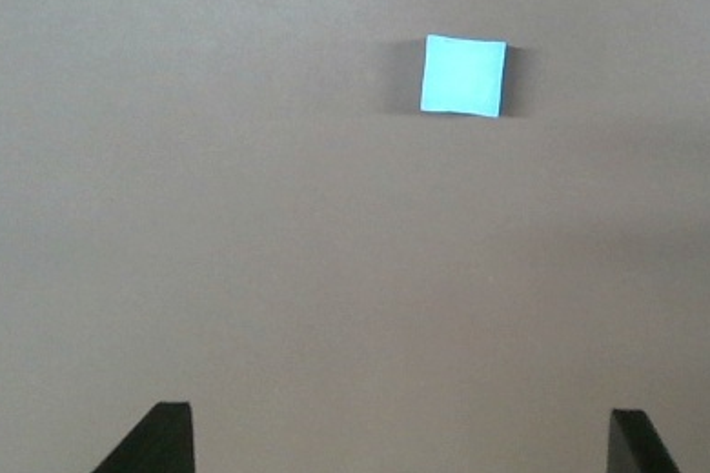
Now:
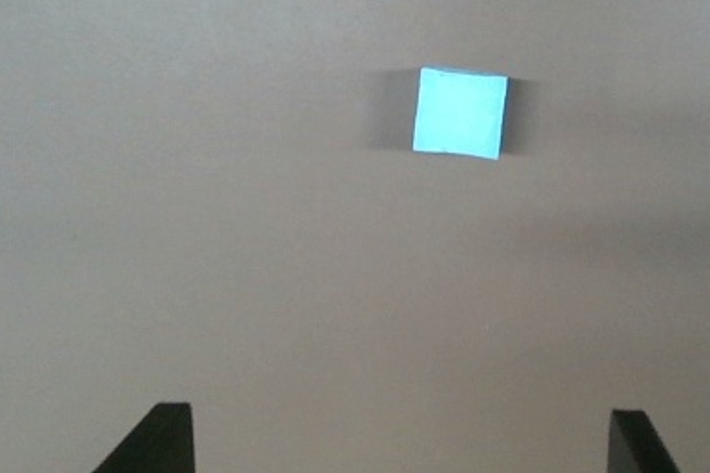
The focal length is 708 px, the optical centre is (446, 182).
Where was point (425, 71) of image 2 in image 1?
[431, 38]
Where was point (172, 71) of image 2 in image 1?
[200, 45]
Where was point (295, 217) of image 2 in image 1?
[314, 178]
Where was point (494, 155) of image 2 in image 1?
[494, 114]
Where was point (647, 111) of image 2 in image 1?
[636, 75]
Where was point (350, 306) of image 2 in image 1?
[365, 260]
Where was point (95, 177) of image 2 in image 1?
[131, 143]
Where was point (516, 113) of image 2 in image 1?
[515, 77]
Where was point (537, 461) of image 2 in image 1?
[540, 404]
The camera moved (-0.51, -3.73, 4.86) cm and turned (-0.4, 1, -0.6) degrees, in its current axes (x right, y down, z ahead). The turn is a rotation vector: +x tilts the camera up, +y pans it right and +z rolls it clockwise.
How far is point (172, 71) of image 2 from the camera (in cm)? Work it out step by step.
Match in image 1: (200, 45)
Lens distortion: small
Corrected for the turn = (200, 45) rotated by (0.4, -1, 0.6) degrees = (187, 36)
Disparity in y = 36 - 71 = -35 px
Pixels from centre = 36 - 182 = -146 px
Depth = (focal length * move down - pixels from centre * move ahead) / disparity = (708 * (-3.73) - (-146) * 4.86) / (-35) = (-2640.84 - (-709.56)) / (-35) = -1931.28 / (-35) = 55.2 cm
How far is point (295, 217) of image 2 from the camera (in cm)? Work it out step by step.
Match in image 1: (314, 178)
Lens distortion: small
Corrected for the turn = (314, 178) rotated by (0.4, -1, 0.6) degrees = (301, 172)
Disparity in y = 172 - 217 = -45 px
Pixels from centre = 172 - 182 = -10 px
Depth = (focal length * move down - pixels from centre * move ahead) / disparity = (708 * (-3.73) - (-10) * 4.86) / (-45) = (-2640.84 - (-48.6)) / (-45) = -2592.24 / (-45) = 57.6 cm
